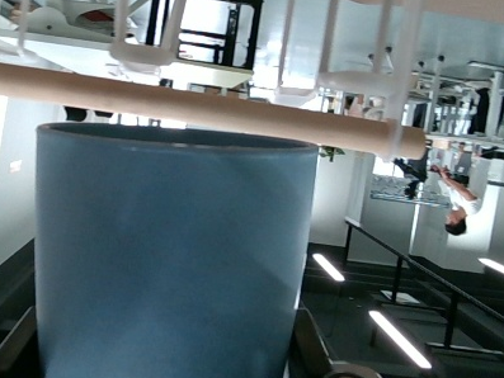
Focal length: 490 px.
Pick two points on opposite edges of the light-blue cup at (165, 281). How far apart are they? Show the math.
Actual span ≈ 7.2 cm
Edges: (36, 279), (300, 284)
Apparent span = √((300 - 36)² + (284 - 279)²) = 264 px
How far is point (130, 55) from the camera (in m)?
0.26
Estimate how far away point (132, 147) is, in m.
0.11
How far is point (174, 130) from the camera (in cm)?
15.7
